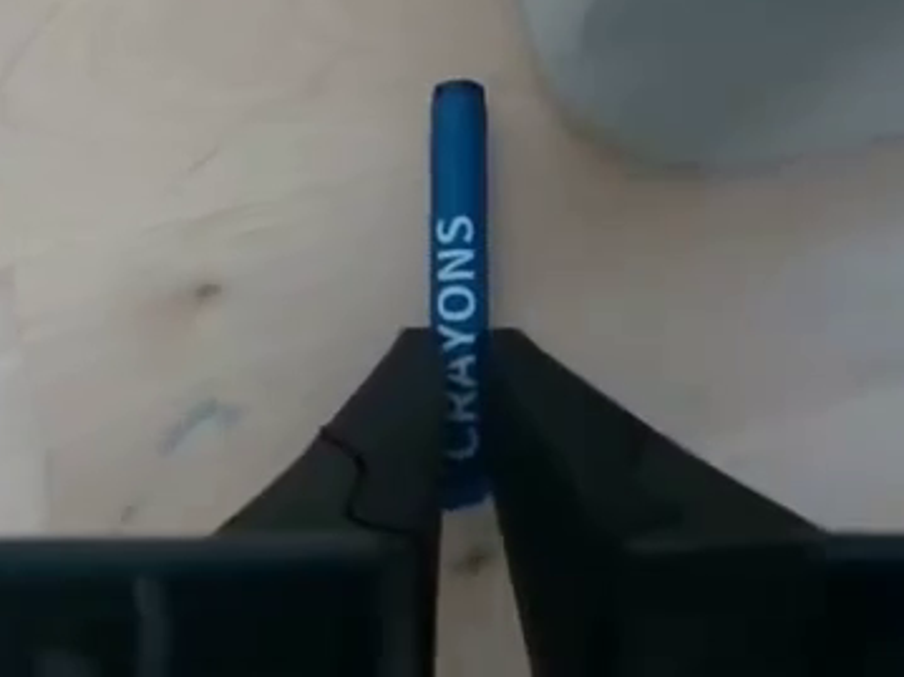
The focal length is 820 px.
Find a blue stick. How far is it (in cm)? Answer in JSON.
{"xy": [459, 262], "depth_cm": 9.7}
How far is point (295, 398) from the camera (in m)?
0.101
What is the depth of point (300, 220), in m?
0.105
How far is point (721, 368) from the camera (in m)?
0.101
